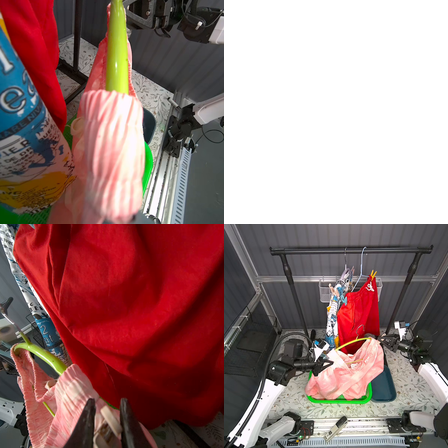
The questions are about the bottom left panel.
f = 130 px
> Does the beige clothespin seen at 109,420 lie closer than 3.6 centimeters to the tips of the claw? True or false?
true
